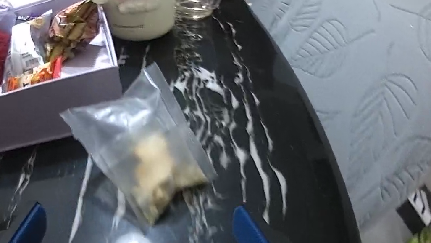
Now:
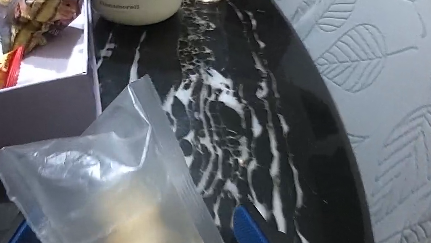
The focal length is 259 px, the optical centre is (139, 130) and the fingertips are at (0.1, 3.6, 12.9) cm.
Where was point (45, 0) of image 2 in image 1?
[75, 23]
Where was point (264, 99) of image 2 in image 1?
[241, 84]
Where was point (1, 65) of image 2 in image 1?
[48, 69]
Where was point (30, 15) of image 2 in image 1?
[63, 35]
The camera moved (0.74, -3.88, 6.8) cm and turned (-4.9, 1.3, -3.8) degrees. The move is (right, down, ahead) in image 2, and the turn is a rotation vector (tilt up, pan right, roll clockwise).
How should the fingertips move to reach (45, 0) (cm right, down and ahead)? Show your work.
Same point in image 1: (75, 23)
Lens distortion: too large to triangulate
Depth ≈ 17.2 cm
Right of the camera ≈ -7.3 cm
Down from the camera ≈ -10.0 cm
From the fingertips = (right, down, depth) - fingertips = (-7.3, -10.0, 17.2) - (0.1, 3.6, 12.9) = (-7.4, -13.6, 4.3) cm
Is that point where the fingertips would close? no
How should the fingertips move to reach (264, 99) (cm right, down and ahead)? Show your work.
Same point in image 1: (241, 84)
Lens distortion: significant, but it mostly cancels in the depth
Corrected for the turn = (241, 84) rotated by (4.9, -1.3, 3.8) degrees = (240, 68)
Disparity in y = 68 - 99 = -31 px
Pixels from centre = 68 - 130 = -62 px
Depth = (focal length * move down - pixels from centre * move ahead) / disparity = (259 * (-3.88) - (-62) * 6.8) / (-31) = (-1004.92 - (-421.6)) / (-31) = -583.32 / (-31) = 18.8 cm
Right of the camera ≈ 9.9 cm
Down from the camera ≈ -2.5 cm
From the fingertips = (right, down, depth) - fingertips = (9.9, -2.5, 18.8) - (0.1, 3.6, 12.9) = (9.8, -6.1, 5.9) cm
Is that point where the fingertips would close? no
